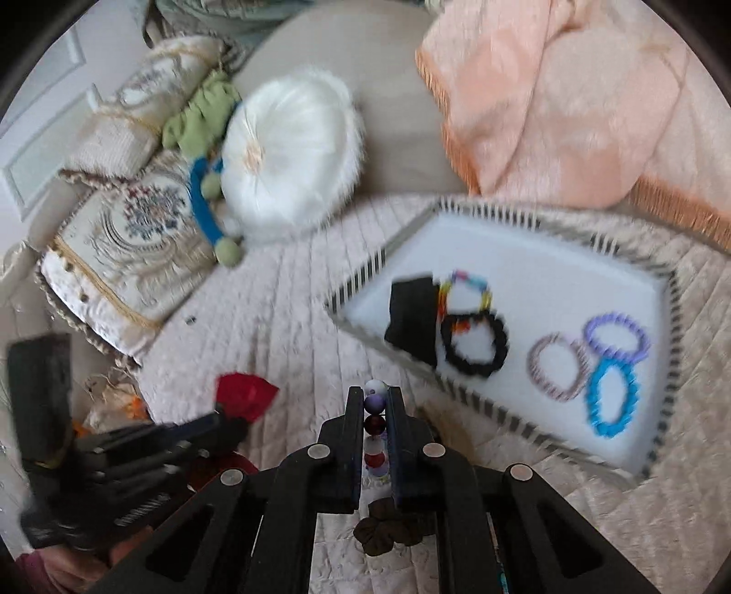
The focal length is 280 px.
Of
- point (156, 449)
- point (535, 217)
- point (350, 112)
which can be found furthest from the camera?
point (350, 112)

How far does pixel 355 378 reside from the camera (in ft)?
0.87

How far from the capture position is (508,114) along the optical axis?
10.77 inches

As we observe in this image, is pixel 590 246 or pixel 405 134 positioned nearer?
pixel 590 246

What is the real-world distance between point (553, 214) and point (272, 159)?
0.48 meters

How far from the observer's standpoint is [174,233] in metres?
0.53

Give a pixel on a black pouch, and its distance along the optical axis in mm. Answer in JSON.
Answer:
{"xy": [410, 324], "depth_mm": 231}

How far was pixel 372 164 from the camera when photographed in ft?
1.69

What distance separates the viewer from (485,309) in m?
0.24

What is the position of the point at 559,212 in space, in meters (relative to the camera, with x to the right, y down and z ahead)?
(0.281, -0.164, 0.320)

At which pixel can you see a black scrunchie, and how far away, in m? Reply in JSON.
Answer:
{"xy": [474, 344], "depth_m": 0.238}

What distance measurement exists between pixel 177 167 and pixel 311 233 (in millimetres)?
491

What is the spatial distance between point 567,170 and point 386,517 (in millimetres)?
455

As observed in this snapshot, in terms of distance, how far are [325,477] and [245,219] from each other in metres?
0.60

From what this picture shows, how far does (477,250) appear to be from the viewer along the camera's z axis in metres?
0.32

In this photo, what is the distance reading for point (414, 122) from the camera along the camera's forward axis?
40.5 centimetres

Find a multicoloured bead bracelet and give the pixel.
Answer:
(374, 425)

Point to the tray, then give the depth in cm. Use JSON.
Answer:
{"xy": [539, 273], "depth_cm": 26.0}

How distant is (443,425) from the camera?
20.5 cm

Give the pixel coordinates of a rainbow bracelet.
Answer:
(466,285)

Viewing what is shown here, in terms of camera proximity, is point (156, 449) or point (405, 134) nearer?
point (156, 449)

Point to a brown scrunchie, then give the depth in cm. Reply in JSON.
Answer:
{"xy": [389, 530], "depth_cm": 13.7}

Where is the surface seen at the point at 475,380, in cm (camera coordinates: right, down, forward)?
(8.9, 4.6, 21.7)
